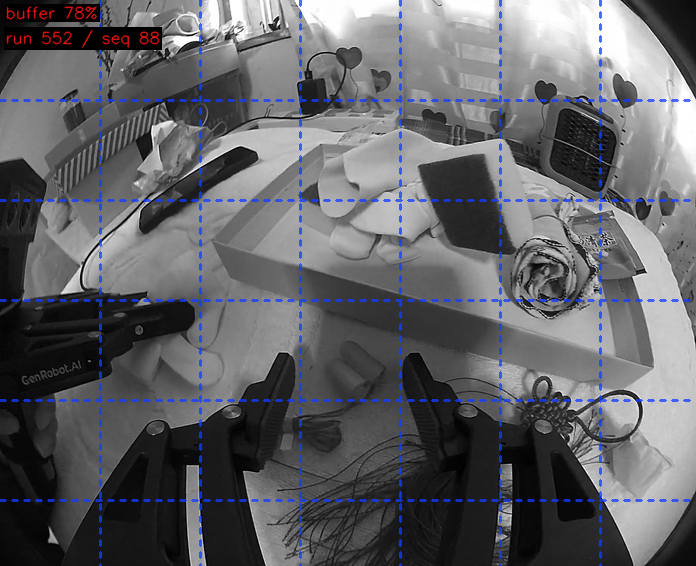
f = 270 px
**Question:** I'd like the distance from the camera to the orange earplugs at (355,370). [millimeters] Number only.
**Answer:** 120

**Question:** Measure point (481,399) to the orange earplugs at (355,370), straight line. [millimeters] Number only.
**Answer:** 65

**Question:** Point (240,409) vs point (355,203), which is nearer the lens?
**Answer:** point (240,409)

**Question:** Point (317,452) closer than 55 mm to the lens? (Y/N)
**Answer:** N

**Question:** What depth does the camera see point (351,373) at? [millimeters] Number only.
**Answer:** 118

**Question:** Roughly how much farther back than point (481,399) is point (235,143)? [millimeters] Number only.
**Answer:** 234

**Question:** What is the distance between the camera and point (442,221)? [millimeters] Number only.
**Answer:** 144

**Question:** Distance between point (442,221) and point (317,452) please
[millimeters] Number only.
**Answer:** 138

